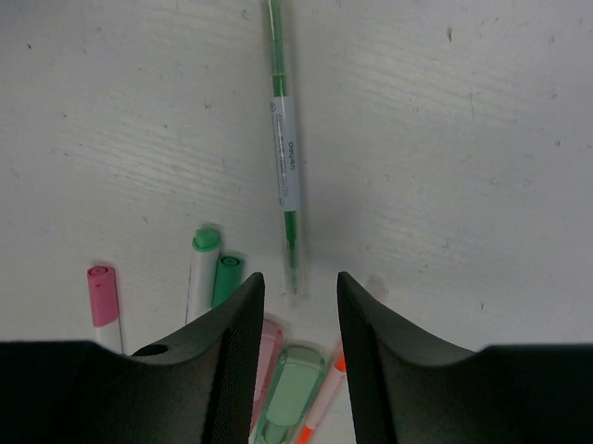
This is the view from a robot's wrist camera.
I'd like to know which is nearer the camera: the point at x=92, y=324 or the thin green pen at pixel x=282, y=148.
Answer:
the thin green pen at pixel x=282, y=148
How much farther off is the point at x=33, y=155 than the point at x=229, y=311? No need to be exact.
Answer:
about 66 mm
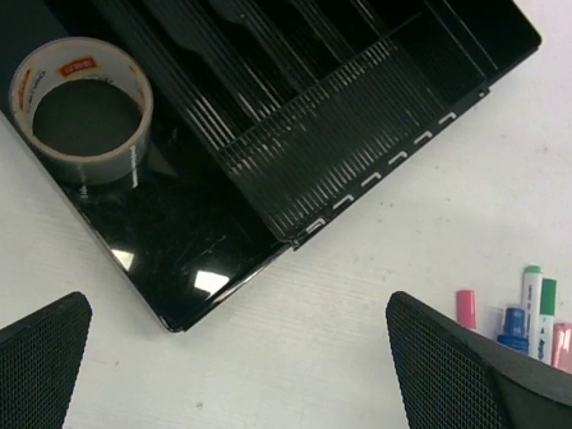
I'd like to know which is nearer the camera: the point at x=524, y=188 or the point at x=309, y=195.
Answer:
the point at x=309, y=195
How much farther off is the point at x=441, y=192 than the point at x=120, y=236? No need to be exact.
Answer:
about 81 mm
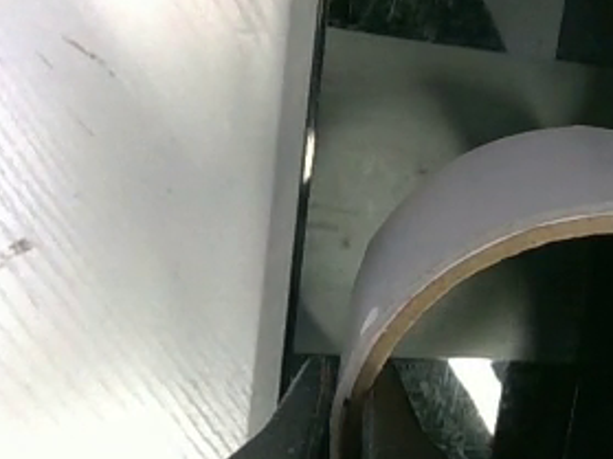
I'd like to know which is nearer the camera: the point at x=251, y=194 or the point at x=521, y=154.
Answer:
the point at x=521, y=154
